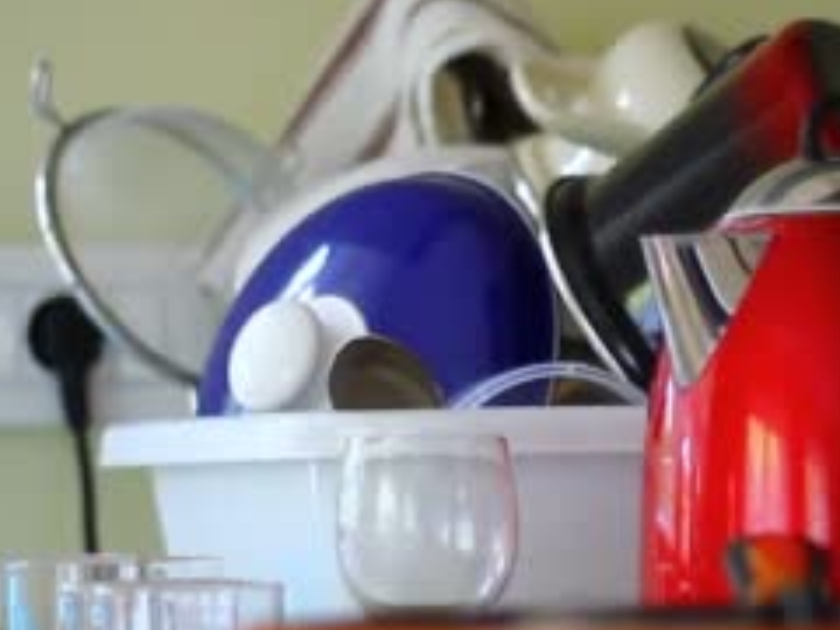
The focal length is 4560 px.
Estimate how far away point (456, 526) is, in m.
1.788
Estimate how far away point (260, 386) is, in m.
1.998
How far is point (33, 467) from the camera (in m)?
2.338
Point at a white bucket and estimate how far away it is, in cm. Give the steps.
Position in the image: (302, 477)
Endpoints: (99, 463), (631, 505)
Size in the image = sqrt((631 - 99)^2 + (505 - 463)^2) = 534 px
Actual size: about 22.7 cm
Depth = focal length * actual size / size in the image = 4560 * 22.7 / 534 = 193.8 cm
